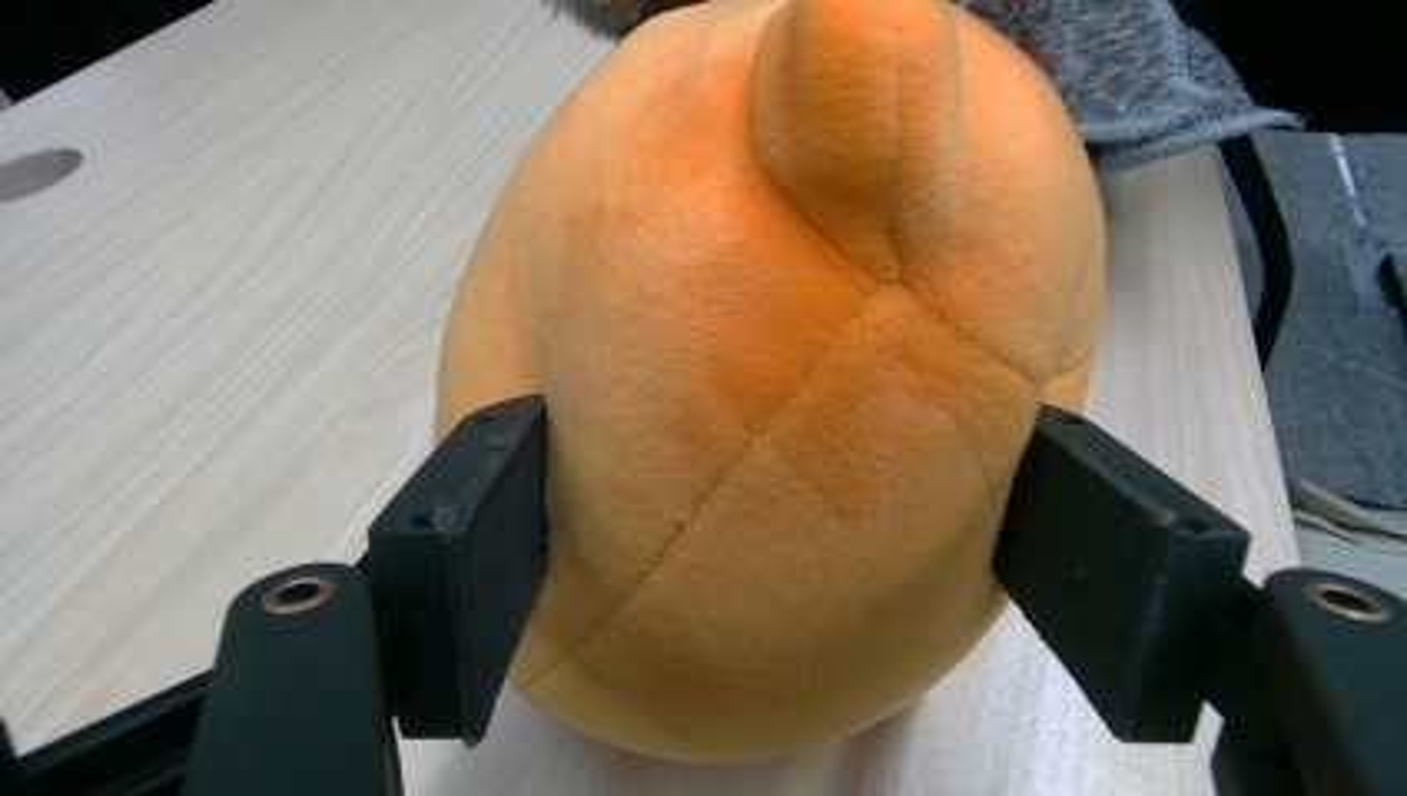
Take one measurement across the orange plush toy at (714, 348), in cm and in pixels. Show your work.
True size: about 8.0 cm
Edge pixels: (472, 254), (1016, 466)
Size in pixels = sqrt((1016 - 472)^2 + (466 - 254)^2) = 584 px
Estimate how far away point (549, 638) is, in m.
0.09
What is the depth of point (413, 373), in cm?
23.2
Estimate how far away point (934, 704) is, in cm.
15.1
